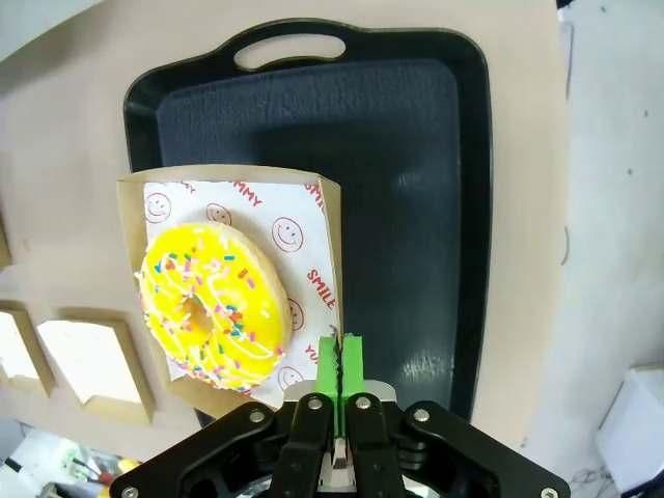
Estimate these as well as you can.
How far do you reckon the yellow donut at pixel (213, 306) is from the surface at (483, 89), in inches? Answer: 8.9 in or so.
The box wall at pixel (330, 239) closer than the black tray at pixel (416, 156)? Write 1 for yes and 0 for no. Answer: 1
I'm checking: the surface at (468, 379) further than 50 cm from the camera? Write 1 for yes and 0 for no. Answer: 0
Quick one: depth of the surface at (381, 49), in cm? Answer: Roughly 24.7 cm from the viewpoint.
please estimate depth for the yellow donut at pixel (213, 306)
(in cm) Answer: 15.4 cm or so.
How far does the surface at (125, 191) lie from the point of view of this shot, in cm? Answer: Its depth is about 16.5 cm.
